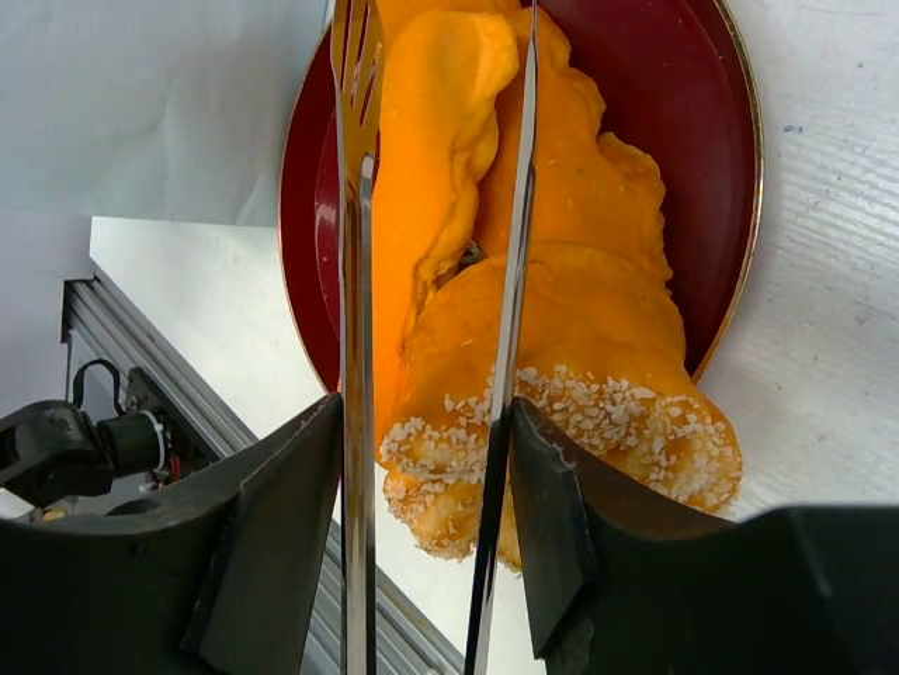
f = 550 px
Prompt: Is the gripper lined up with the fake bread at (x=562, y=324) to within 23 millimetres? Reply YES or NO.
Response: NO.

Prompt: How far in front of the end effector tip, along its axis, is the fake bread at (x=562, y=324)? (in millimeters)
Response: About 36 millimetres.

